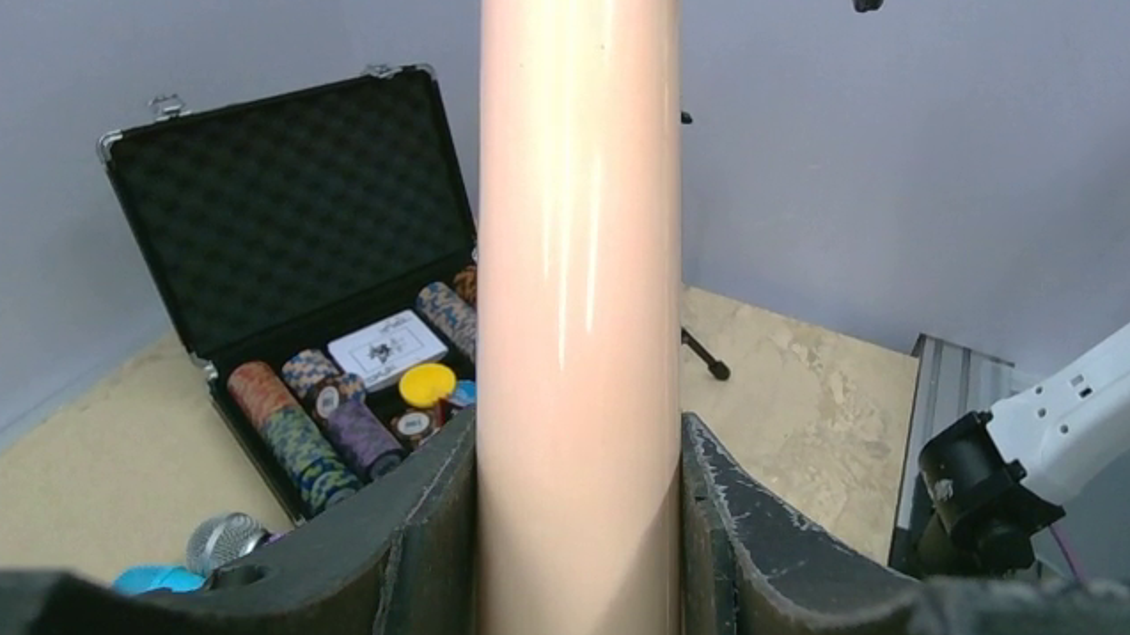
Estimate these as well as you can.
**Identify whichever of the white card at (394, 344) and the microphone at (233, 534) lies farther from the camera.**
The white card

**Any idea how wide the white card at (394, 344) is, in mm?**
85 mm

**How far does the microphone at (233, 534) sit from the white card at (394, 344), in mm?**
234 mm

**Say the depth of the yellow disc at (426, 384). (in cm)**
69.3 cm

